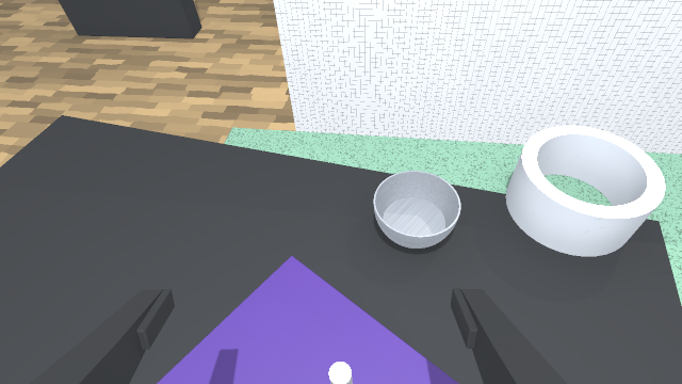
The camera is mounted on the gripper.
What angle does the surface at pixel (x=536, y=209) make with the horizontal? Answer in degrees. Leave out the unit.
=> 90
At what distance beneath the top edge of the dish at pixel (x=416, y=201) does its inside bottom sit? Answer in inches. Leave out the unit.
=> 1
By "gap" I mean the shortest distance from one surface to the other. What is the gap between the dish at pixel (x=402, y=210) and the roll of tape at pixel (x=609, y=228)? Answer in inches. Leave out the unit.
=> 2
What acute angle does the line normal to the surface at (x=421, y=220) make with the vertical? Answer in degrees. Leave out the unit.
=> 0
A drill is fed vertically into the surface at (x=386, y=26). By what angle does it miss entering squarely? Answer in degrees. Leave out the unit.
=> 90
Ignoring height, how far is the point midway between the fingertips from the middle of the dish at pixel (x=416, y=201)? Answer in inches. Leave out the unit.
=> 6
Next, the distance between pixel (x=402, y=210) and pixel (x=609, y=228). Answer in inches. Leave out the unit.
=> 6
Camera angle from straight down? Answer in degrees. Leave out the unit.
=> 41
